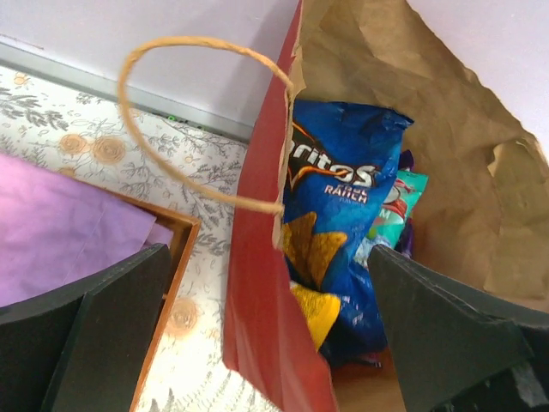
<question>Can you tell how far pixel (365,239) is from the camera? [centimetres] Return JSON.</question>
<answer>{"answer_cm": 32.5}</answer>
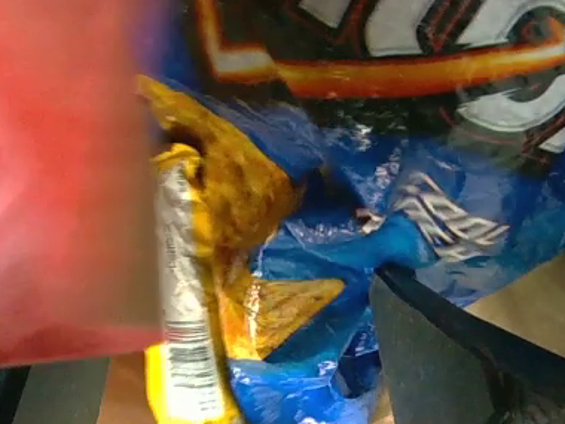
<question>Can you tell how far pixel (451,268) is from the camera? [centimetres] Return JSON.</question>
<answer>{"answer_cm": 12.8}</answer>
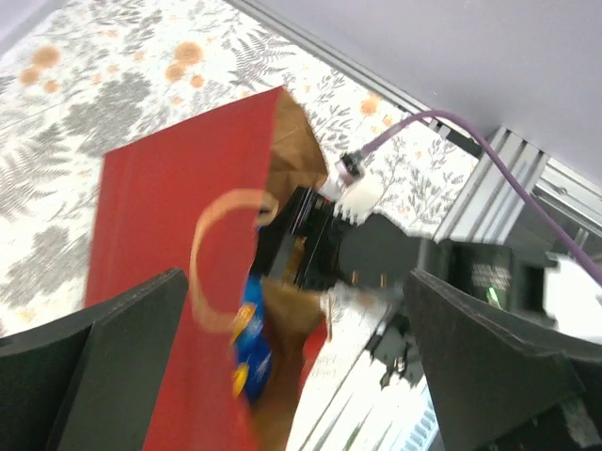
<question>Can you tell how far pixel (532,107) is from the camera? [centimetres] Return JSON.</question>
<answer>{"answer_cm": 51.8}</answer>
